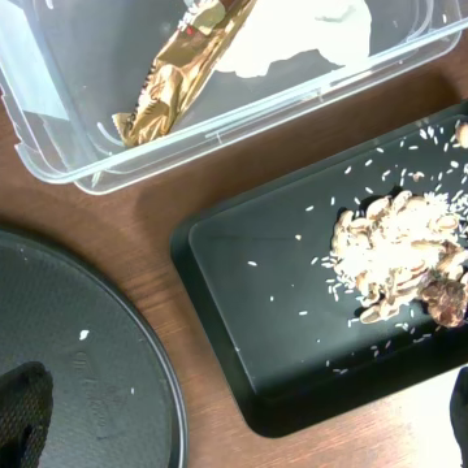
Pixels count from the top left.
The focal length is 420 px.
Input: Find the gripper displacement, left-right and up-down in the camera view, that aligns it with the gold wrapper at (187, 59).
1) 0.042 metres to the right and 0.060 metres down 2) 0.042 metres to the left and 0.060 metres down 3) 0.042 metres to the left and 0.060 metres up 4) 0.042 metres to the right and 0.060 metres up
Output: 3
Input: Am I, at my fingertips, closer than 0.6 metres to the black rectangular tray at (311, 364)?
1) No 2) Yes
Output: 2
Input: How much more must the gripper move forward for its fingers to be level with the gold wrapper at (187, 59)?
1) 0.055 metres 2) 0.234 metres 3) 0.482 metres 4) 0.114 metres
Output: 2
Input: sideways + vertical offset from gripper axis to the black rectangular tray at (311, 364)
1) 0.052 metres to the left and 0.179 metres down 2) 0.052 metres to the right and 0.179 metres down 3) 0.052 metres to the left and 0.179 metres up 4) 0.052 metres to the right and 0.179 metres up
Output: 2
